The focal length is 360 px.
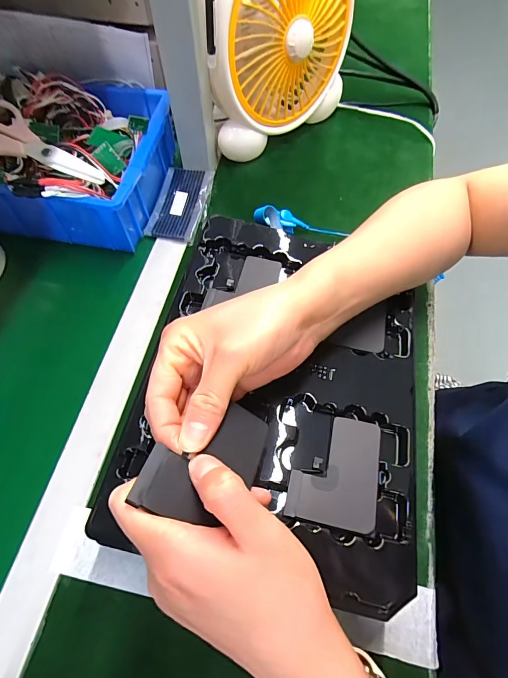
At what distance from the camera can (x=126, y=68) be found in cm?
45.8

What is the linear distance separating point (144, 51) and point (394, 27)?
0.586 m

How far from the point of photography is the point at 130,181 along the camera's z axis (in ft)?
1.266

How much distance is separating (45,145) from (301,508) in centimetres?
43.9

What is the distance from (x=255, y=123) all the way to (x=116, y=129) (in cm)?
17.4

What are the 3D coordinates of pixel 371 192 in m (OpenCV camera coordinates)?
(0.160, -0.200, 0.494)

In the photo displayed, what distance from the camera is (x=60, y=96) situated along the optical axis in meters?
0.420

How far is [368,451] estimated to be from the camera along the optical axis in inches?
10.46

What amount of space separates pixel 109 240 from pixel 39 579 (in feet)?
1.120

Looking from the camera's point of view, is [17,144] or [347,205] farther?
[347,205]

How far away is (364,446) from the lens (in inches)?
10.55

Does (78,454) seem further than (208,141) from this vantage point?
No

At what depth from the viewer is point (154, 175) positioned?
0.489 metres

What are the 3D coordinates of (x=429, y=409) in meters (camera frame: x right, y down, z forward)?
(0.172, 0.069, 0.355)

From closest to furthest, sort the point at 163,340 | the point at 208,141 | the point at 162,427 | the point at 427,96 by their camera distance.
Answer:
the point at 162,427
the point at 163,340
the point at 208,141
the point at 427,96

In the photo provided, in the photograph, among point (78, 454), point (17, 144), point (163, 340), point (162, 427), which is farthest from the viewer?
point (17, 144)

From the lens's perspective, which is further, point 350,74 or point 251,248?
point 350,74

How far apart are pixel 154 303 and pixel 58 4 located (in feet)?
1.343

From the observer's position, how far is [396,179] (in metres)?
0.502

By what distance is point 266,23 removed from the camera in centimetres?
39.6

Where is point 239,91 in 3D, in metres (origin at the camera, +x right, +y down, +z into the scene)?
(-0.018, -0.293, 0.429)

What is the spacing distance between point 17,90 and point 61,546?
0.520 meters

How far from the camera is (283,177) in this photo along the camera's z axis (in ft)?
1.644
